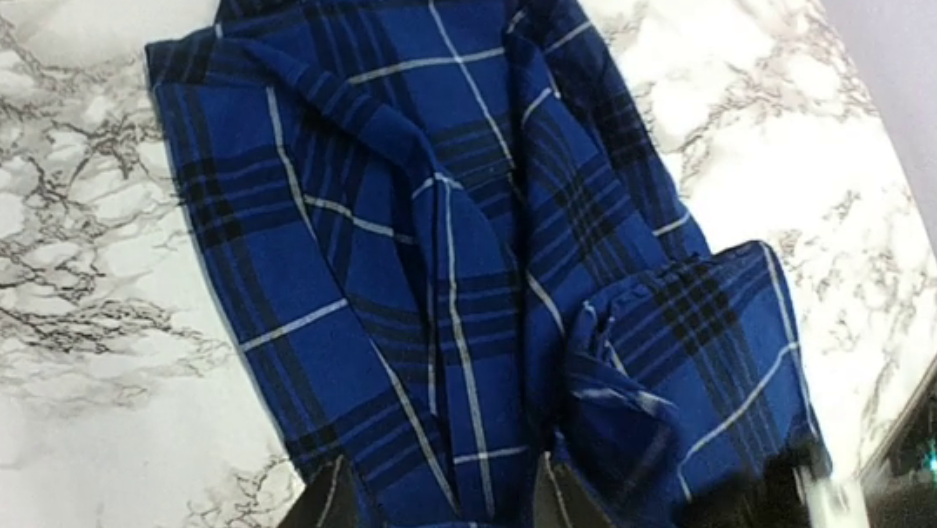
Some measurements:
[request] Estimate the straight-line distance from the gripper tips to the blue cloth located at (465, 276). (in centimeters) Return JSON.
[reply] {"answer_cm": 17.5}
